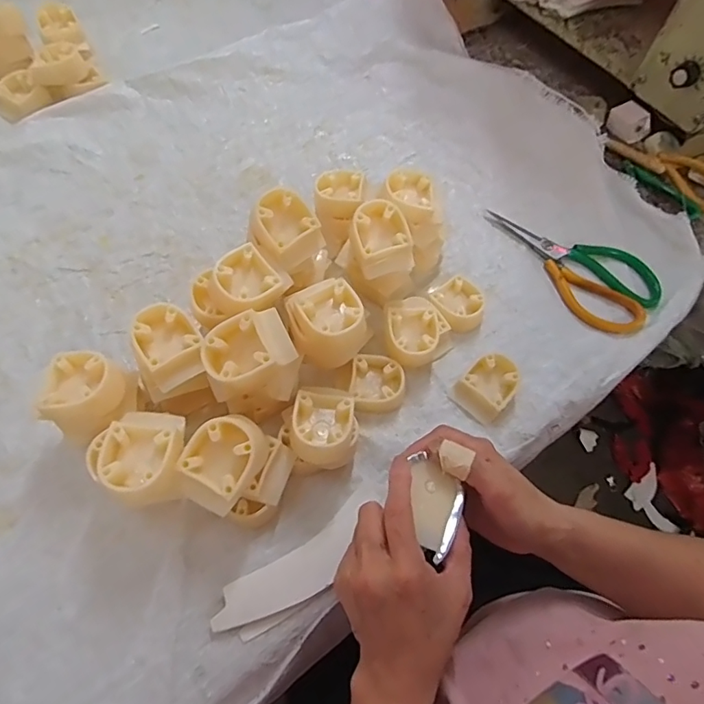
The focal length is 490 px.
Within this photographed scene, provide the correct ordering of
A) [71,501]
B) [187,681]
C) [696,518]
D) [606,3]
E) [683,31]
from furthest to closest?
[696,518] > [606,3] > [683,31] > [71,501] > [187,681]

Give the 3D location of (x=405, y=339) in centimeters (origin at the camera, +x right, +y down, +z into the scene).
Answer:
(4.9, -1.1, 44.3)

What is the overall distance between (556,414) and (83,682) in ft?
1.382

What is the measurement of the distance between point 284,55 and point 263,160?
179mm

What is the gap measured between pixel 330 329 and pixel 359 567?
0.164m

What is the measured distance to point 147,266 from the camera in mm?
488

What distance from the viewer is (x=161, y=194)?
0.536 meters

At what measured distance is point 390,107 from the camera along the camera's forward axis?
24.54 inches

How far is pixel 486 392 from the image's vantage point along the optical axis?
432 millimetres

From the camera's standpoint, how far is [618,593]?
356mm

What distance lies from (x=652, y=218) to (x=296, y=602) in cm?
54.0

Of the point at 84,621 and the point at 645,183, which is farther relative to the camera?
the point at 645,183

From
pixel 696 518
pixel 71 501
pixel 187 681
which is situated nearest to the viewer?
pixel 187 681

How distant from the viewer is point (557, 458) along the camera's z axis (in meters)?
1.198

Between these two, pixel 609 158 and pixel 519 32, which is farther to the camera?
pixel 519 32

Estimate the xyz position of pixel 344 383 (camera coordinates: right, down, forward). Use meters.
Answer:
(-0.007, 0.029, 0.448)

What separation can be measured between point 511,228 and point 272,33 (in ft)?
1.343

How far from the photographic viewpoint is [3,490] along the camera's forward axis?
15.19 inches

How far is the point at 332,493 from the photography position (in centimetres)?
39.8

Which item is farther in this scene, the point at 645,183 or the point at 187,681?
the point at 645,183

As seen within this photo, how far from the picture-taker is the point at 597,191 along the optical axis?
567mm

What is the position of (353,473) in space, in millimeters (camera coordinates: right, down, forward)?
(1, 101, 408)

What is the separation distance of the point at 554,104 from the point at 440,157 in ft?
0.508
